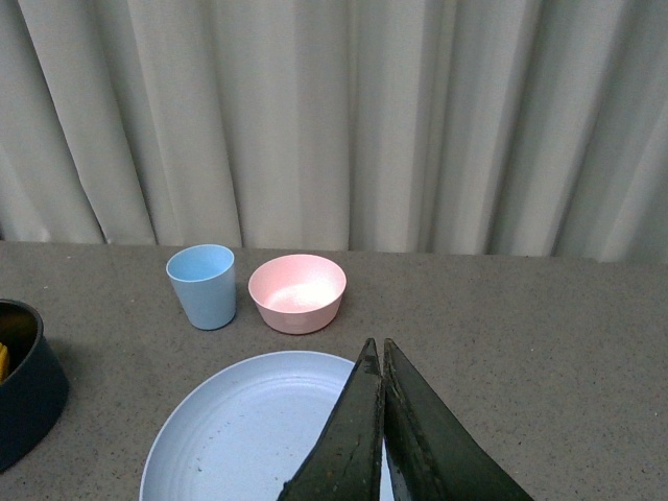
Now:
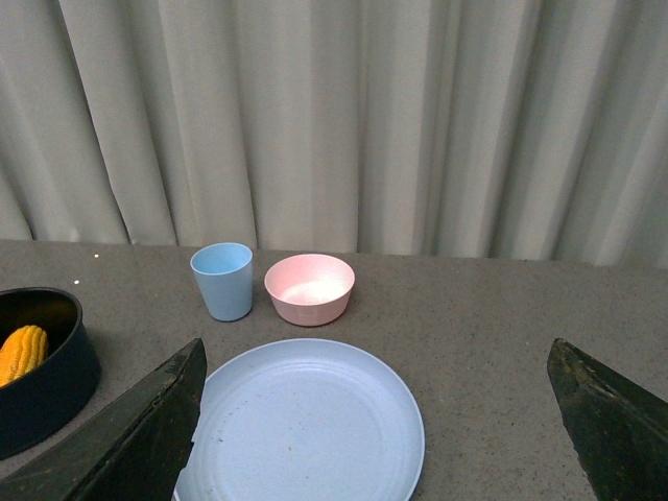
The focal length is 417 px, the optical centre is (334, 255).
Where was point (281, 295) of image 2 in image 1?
[266, 302]
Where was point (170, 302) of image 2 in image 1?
[147, 308]
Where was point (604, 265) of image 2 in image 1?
[609, 261]
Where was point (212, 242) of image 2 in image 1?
[193, 241]
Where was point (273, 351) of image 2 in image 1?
[258, 365]
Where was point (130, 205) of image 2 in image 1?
[104, 202]
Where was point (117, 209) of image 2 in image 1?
[90, 207]
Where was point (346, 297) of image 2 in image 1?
[336, 303]
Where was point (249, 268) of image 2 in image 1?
[231, 273]
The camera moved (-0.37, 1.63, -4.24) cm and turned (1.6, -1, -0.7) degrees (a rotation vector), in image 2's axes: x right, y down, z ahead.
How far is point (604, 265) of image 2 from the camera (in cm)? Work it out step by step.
Same point in image 1: (609, 261)
Lens distortion: small
Without the rotation = (609, 261) rotated by (-1.6, 1, 0.7) degrees = (620, 276)
Disparity in x = 620 − 604 = 16 px
Pixels from centre = 620 − 334 = 286 px
Depth = (focal length × move right − pixels from centre × move ahead) / disparity = (417 × (-0.37) − 286 × (-4.24)) / 16 = (-154.29 − (-1212.64)) / 16 = 1058.35 / 16 = 66.1 cm
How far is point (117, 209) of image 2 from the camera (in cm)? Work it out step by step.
Same point in image 1: (90, 207)
Lens distortion: small
Without the rotation = (90, 207) rotated by (-1.6, 1, 0.7) degrees = (101, 216)
Disparity in x = 101 − 117 = -16 px
Pixels from centre = 101 − 334 = -233 px
Depth = (focal length × move right − pixels from centre × move ahead) / disparity = (417 × (-0.37) − (-233) × (-4.24)) / (-16) = (-154.29 − 987.92) / (-16) = -1142.21 / (-16) = 71.4 cm
